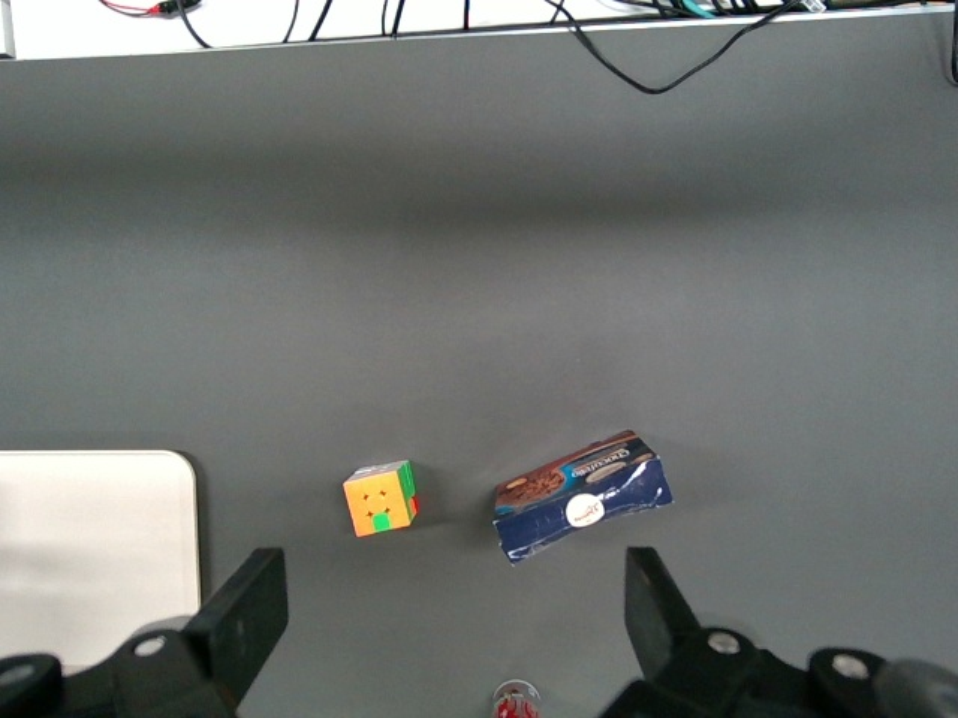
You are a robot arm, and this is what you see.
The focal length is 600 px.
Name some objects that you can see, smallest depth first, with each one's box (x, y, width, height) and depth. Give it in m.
1. blue cookie box: [494, 456, 178, 108], 0.519 m
2. rubik's cube: [343, 461, 76, 76], 0.561 m

